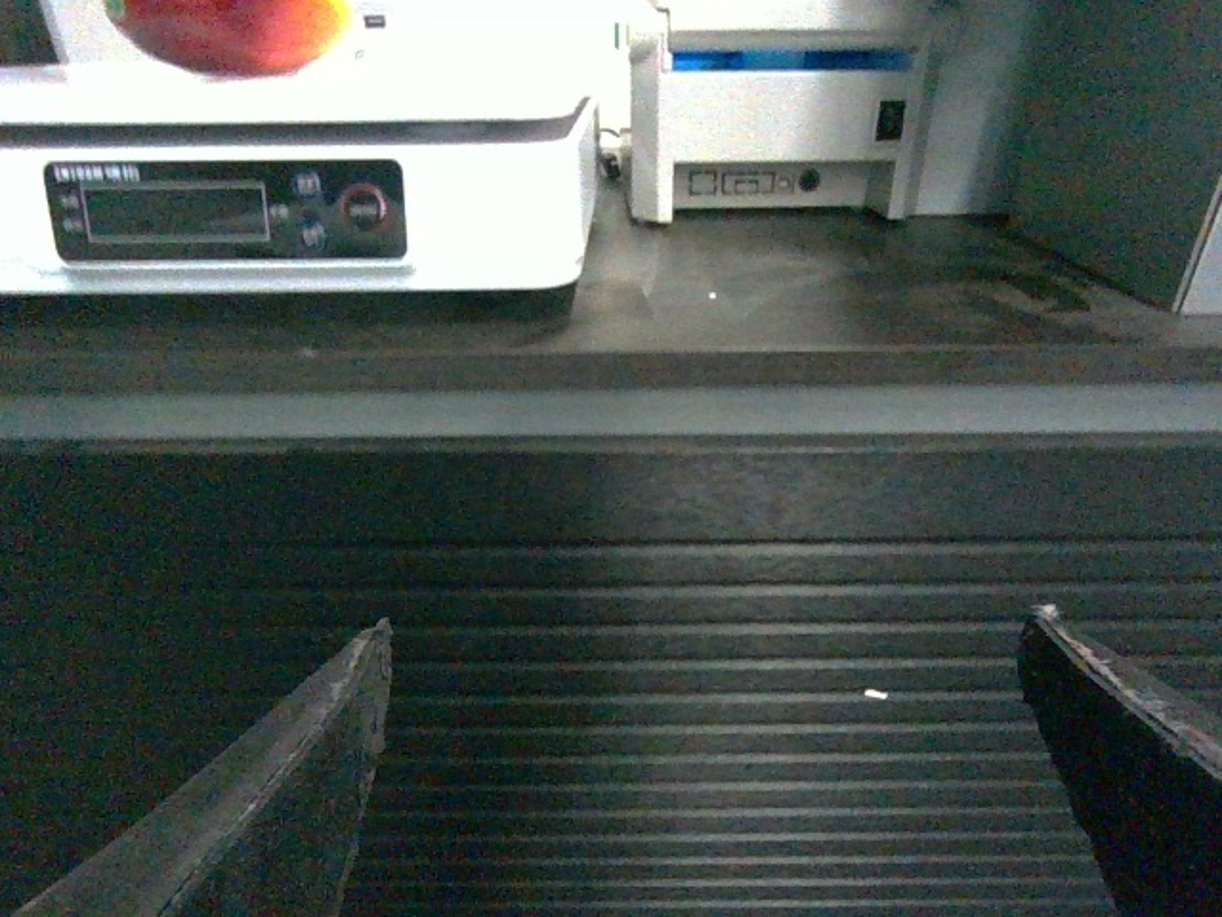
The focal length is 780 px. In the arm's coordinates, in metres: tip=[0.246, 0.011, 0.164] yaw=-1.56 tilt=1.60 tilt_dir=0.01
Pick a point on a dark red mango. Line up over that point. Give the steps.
Dark red mango: pixel (230, 29)
Where the gripper would land: (687, 839)
Offset right in the image ~ -0.189 m
Offset up in the image ~ 0.307 m
Image right, in the arm's axes = (cos(yaw), sin(yaw)) = (cos(-1.56), sin(-1.56)) = (0.011, -1.000)
Image up, in the arm's axes = (-sin(yaw), cos(yaw)) = (1.000, 0.011)
Move = offset right * image right + offset up * image up = -0.189 * (0.011, -1.000) + 0.307 * (1.000, 0.011) = (0.305, 0.192) m
New position = tip + move = (0.246, 0.011) + (0.305, 0.192) = (0.551, 0.203) m
Distance to move = sqrt(0.305**2 + 0.192**2) = 0.360 m
Lined up already (within 0.02 m)? 0.360 >= 0.02, so no
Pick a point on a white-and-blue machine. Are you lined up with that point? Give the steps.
White-and-blue machine: pixel (781, 106)
Where the gripper would land: (687, 839)
Offset right in the image ~ 0.070 m
Offset up in the image ~ 0.405 m
Image right, in the arm's axes = (cos(yaw), sin(yaw)) = (cos(-1.56), sin(-1.56)) = (0.011, -1.000)
Image up, in the arm's axes = (-sin(yaw), cos(yaw)) = (1.000, 0.011)
Move = offset right * image right + offset up * image up = 0.070 * (0.011, -1.000) + 0.405 * (1.000, 0.011) = (0.406, -0.066) m
New position = tip + move = (0.246, 0.011) + (0.406, -0.066) = (0.652, -0.055) m
Distance to move = sqrt(0.406**2 + (-0.066)**2) = 0.411 m
Lined up (within 0.02 m)? 0.411 >= 0.02, so no
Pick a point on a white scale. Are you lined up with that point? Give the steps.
White scale: pixel (478, 190)
Where the gripper would land: (687, 839)
Offset right in the image ~ -0.069 m
Offset up in the image ~ 0.221 m
Image right, in the arm's axes = (cos(yaw), sin(yaw)) = (cos(-1.56), sin(-1.56)) = (0.011, -1.000)
Image up, in the arm's axes = (-sin(yaw), cos(yaw)) = (1.000, 0.011)
Move = offset right * image right + offset up * image up = -0.069 * (0.011, -1.000) + 0.221 * (1.000, 0.011) = (0.220, 0.071) m
New position = tip + move = (0.246, 0.011) + (0.220, 0.071) = (0.466, 0.082) m
Distance to move = sqrt(0.220**2 + 0.071**2) = 0.231 m
Lined up (within 0.02 m)? 0.231 >= 0.02, so no
